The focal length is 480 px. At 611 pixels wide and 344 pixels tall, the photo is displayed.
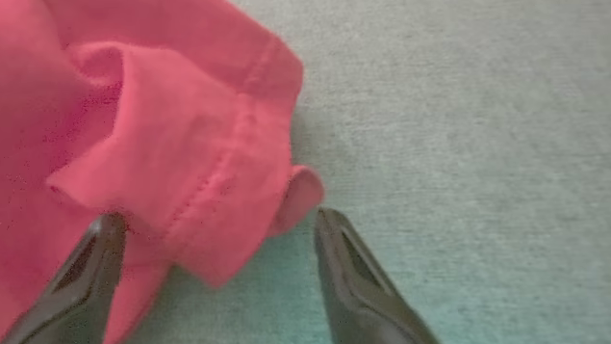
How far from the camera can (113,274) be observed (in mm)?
88

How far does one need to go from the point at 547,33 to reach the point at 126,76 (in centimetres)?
17.6

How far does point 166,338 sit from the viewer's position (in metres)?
0.119

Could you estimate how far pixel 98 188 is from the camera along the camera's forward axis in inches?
3.81

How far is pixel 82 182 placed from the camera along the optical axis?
0.097 meters

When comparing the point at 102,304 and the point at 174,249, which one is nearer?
the point at 102,304

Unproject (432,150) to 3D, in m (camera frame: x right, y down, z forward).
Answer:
(0.040, -0.007, 0.162)

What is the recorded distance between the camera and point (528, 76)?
18.9 centimetres

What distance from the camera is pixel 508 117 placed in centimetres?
17.3

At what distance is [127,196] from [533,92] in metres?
0.147

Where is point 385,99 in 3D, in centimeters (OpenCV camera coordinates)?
(2.8, -2.6, 18.0)

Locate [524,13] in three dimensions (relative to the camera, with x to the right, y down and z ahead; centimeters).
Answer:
(9.0, -6.6, 22.1)

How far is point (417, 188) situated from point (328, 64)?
6.9 cm

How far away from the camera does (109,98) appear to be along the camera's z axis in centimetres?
10.3

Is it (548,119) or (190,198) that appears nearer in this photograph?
(190,198)

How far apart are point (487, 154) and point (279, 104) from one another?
0.228ft

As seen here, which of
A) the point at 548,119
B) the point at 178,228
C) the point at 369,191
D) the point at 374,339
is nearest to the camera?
the point at 374,339

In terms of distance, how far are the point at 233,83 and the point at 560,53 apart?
0.443 ft

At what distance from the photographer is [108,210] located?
0.099 m

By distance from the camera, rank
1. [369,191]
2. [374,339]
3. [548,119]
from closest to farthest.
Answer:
[374,339] → [369,191] → [548,119]

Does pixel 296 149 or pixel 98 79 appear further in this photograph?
pixel 296 149

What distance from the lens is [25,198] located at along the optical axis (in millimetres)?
103

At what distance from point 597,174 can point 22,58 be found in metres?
0.160
